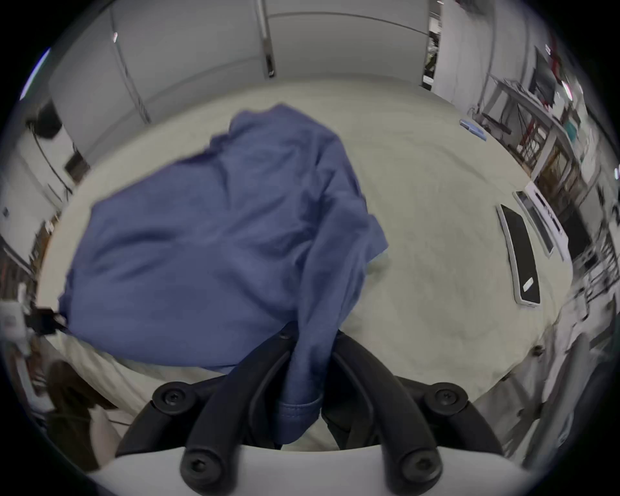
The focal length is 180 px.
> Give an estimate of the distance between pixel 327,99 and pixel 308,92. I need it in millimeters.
81 mm
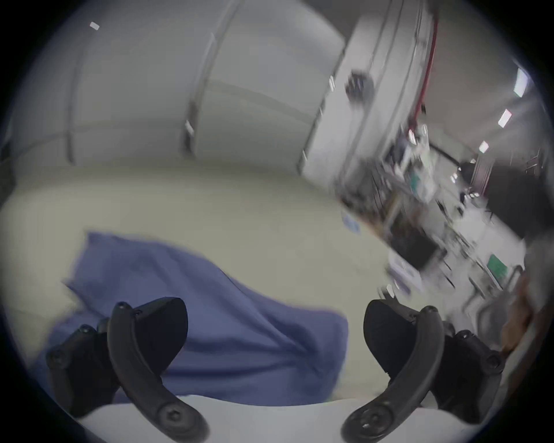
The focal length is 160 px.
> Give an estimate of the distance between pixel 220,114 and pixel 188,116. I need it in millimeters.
243 mm
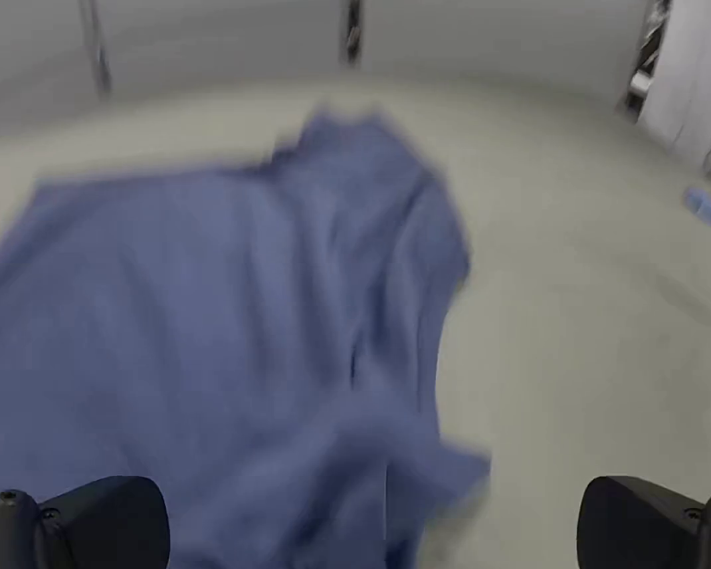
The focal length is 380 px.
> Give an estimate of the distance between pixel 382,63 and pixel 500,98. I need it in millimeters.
706 mm
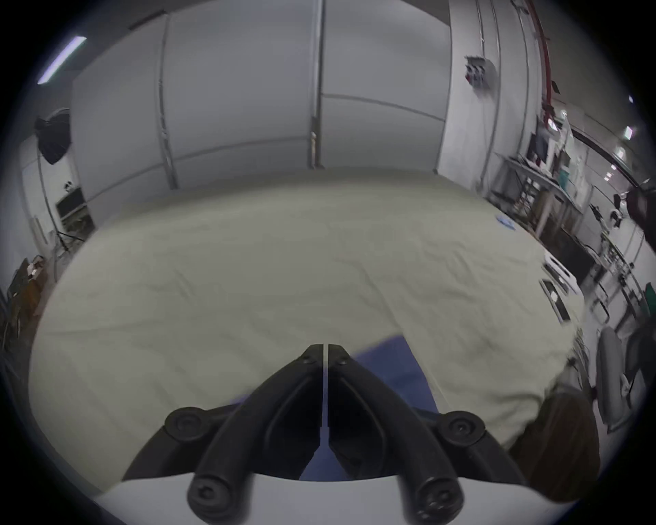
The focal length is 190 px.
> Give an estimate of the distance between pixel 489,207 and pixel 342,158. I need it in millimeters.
1014 mm
